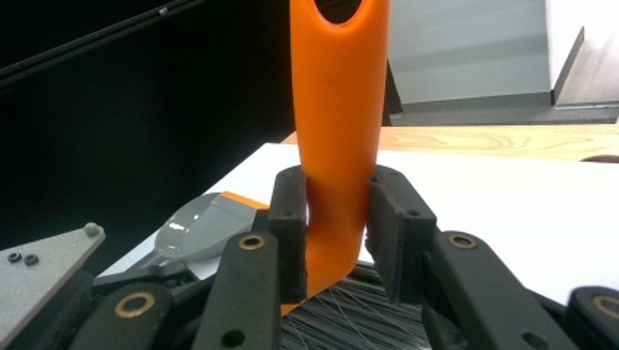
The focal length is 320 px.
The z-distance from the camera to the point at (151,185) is 846 millimetres.
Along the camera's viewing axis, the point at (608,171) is 278 millimetres out.
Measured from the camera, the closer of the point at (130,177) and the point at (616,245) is the point at (616,245).
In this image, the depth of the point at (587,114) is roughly 1236 millimetres.
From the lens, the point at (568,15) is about 1423 millimetres away.
